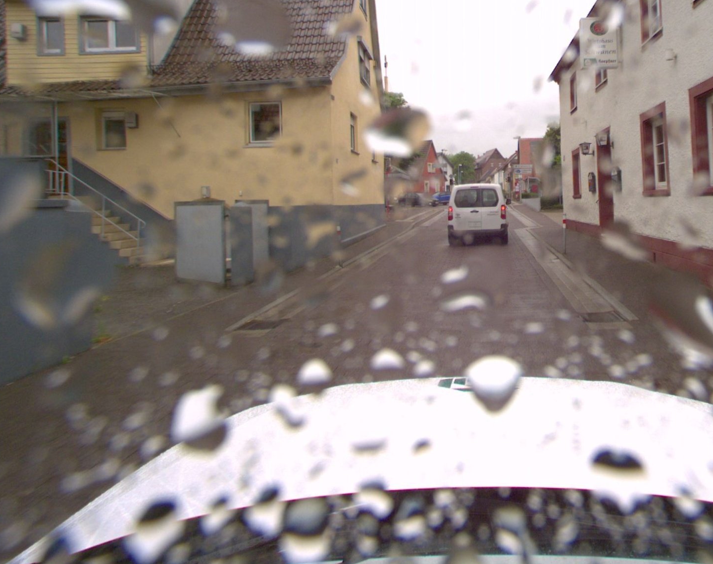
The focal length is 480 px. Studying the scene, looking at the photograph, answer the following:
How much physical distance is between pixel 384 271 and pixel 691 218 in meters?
5.93

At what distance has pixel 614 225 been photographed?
1037cm

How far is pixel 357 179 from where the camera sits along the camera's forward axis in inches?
613

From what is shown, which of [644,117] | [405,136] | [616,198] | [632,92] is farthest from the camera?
[405,136]

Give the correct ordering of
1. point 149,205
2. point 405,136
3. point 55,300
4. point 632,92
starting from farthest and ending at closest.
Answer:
point 405,136, point 149,205, point 632,92, point 55,300

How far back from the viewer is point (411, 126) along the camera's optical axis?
37.1 meters

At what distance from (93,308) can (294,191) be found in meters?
7.73

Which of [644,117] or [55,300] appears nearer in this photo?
[55,300]

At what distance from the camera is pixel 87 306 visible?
6.02 m

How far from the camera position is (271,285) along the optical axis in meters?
9.32

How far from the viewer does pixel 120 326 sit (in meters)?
7.08

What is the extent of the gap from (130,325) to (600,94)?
431 inches

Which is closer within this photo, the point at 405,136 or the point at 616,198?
the point at 616,198

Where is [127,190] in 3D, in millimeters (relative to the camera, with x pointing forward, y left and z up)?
(14200, 5800, 2503)

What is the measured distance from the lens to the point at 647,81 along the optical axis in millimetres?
7507

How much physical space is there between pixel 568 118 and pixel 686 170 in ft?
31.8

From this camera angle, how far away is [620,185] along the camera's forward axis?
31.2 ft

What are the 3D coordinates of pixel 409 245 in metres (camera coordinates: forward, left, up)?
(14.48, -1.63, 1.08)

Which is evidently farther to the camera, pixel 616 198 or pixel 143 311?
pixel 616 198

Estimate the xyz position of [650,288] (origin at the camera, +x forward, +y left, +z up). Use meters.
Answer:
(6.36, -4.26, -0.16)

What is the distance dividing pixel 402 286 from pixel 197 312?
3085 mm

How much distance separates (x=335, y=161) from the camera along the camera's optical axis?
13.1m

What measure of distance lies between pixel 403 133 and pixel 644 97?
28.1 metres
